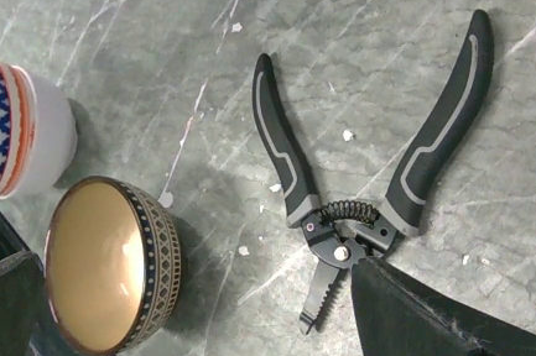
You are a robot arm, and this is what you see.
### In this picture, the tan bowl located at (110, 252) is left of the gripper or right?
Left, judging by the image.

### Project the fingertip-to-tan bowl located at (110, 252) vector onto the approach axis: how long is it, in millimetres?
Approximately 133 millimeters.

